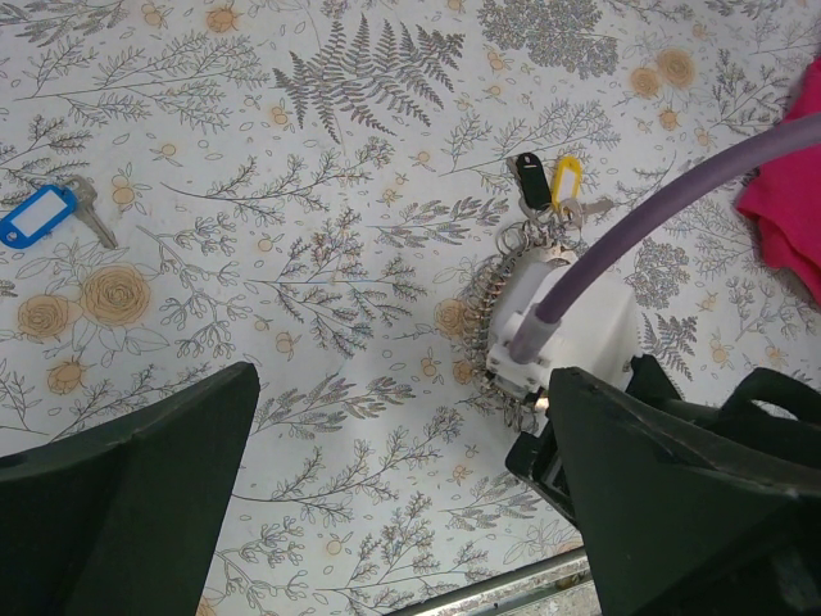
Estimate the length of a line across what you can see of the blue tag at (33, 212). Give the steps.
Physical span ~ 2.2 cm
Opposite edges: (25, 202), (48, 231)
Span in the image = sqrt((48 - 25)**2 + (231 - 202)**2) = 37 px
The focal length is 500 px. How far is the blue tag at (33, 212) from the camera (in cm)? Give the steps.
Depth = focal length * physical span / span in the image = 500 * 2.2 / 37 = 29.7 cm
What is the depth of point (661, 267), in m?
0.411
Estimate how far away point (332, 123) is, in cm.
36.2
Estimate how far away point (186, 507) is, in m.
0.104
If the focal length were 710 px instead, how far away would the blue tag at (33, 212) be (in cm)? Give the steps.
Depth = focal length * physical span / span in the image = 710 * 2.2 / 37 = 42.2 cm
